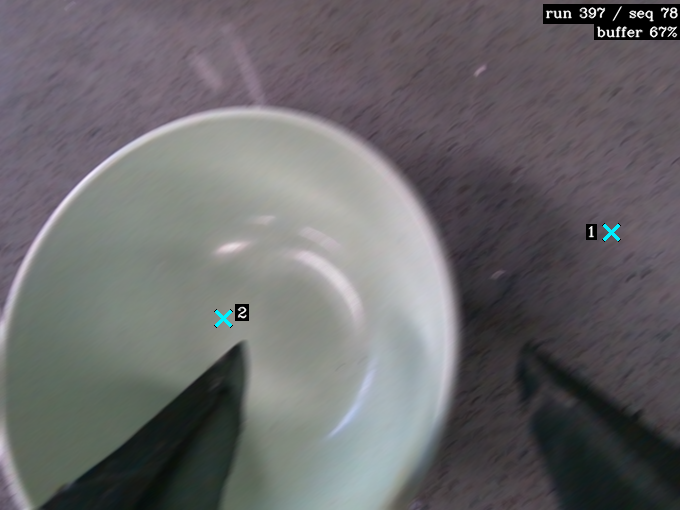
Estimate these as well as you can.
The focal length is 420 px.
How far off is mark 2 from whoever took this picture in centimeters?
Its depth is about 17.7 cm.

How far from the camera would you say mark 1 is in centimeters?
About 16.3 cm from the camera.

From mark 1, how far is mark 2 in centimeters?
About 15.8 cm apart.

